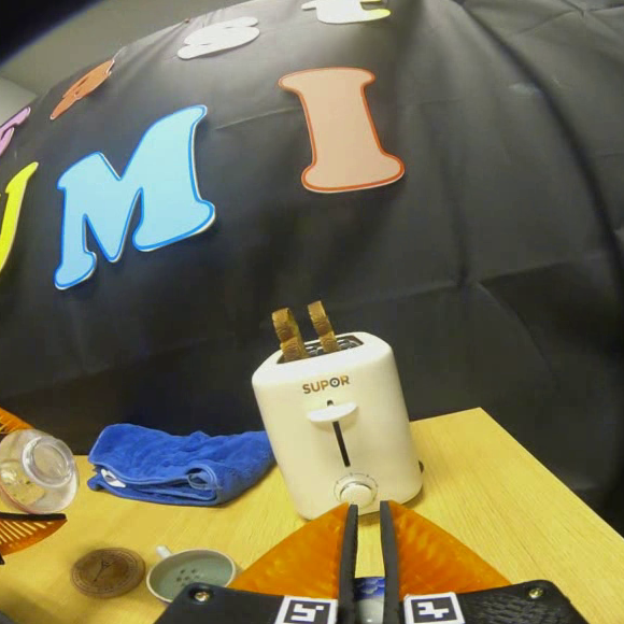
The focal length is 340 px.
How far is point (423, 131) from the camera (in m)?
0.446
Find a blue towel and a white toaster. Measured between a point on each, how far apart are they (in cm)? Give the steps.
Blue towel: pixel (197, 468), depth ≈ 33.2 cm
White toaster: pixel (331, 401), depth ≈ 24.8 cm
Offset in the image plane ≈ 19.1 cm
Depth offset = 33.2 − 24.8 = 8.4 cm
Distance = √(offset in the image plane² + depth offset²) = √(19.1² + 8.4²) = 20.9 cm
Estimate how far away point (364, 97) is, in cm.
42.9
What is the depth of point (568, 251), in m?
0.371
